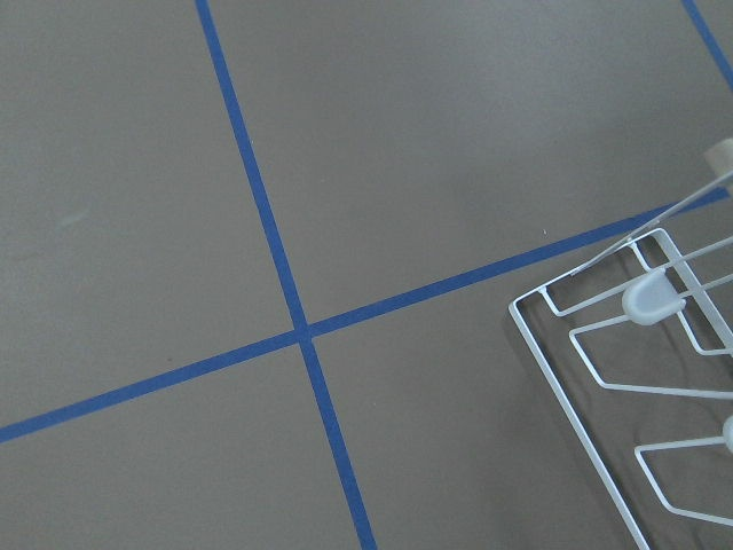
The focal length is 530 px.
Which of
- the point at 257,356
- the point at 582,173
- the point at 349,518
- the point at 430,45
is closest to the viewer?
the point at 349,518

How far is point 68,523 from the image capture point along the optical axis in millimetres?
364

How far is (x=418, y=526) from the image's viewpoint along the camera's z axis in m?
0.36

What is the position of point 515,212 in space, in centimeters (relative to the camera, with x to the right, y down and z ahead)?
(11.7, -5.1, 41.6)

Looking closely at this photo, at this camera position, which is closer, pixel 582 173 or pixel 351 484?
pixel 351 484

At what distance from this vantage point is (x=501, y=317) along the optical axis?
1.301 feet

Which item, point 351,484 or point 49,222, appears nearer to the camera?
point 351,484

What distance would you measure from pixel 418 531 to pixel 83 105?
16.59 inches

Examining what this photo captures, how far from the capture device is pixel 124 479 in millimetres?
371

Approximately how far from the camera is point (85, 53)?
0.45 m

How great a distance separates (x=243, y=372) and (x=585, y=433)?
247 millimetres

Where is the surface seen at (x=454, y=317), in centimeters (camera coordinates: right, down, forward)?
(6.5, 3.0, 39.6)

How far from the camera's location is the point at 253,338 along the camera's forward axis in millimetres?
393

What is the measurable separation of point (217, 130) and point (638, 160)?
0.34 meters

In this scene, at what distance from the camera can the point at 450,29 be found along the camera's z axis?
455 mm

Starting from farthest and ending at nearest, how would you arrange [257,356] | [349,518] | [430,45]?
[430,45]
[257,356]
[349,518]

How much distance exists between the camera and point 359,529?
362 millimetres

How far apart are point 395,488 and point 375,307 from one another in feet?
0.42

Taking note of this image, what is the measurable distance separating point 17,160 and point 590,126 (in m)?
0.47

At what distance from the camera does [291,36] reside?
45.4cm

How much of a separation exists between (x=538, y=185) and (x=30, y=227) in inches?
15.77

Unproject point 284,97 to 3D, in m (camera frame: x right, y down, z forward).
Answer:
(-0.068, -0.148, 0.440)

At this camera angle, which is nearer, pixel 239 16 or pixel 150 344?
pixel 150 344
